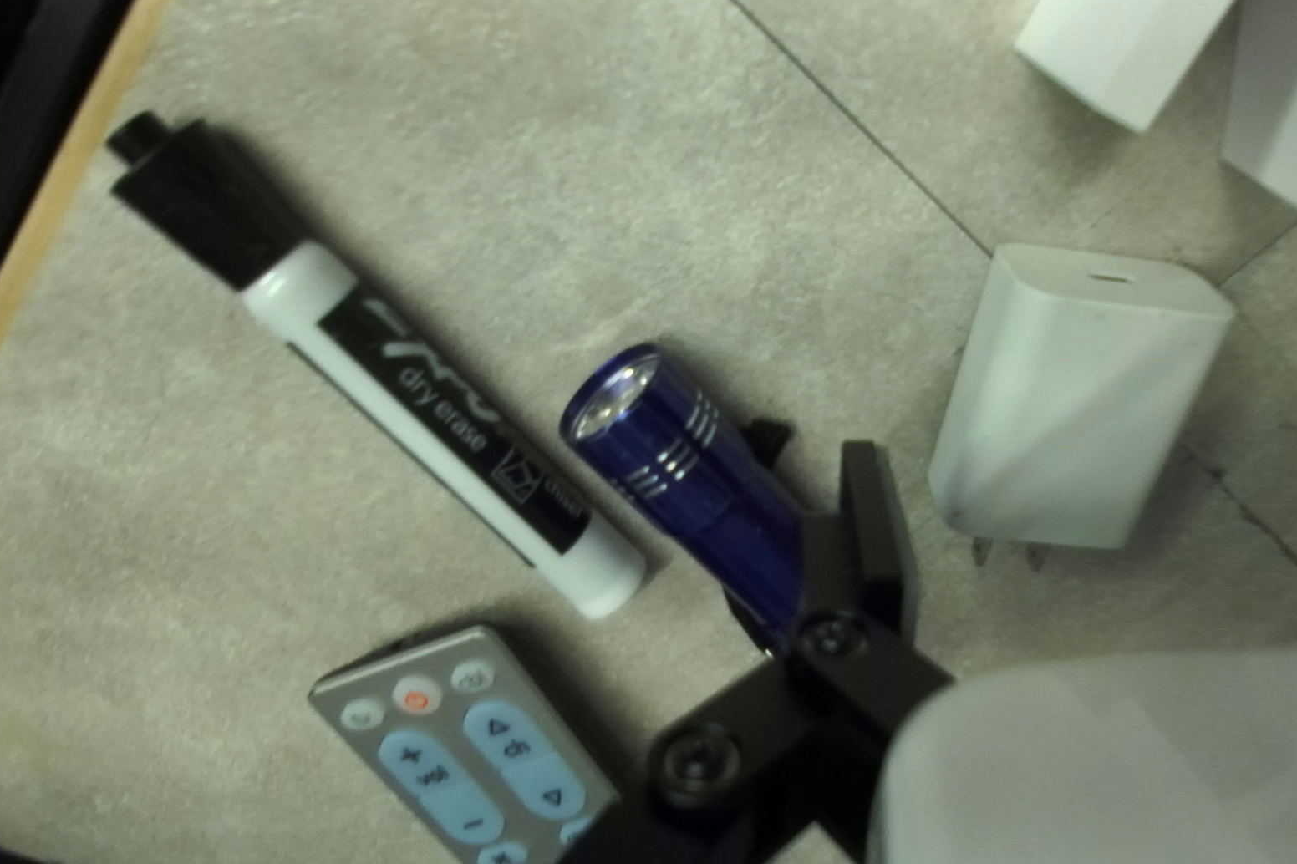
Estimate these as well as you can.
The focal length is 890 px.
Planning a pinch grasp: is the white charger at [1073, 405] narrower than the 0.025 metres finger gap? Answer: nope
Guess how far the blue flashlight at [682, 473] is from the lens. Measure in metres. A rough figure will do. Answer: 0.16 metres
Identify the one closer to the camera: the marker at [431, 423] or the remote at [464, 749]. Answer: the marker
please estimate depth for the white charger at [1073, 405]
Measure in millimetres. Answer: 158 millimetres
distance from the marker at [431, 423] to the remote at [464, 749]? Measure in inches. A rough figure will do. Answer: 3 inches
